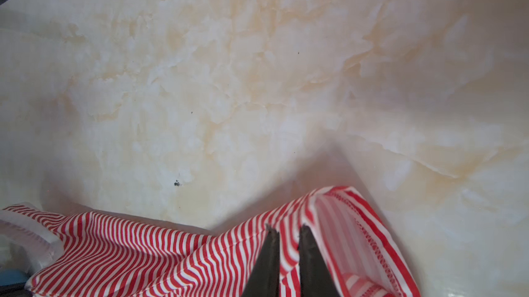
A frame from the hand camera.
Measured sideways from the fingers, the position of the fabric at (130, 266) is twenty centimetres left.
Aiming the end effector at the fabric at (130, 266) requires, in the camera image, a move down.
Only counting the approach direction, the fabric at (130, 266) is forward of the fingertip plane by nine centimetres.
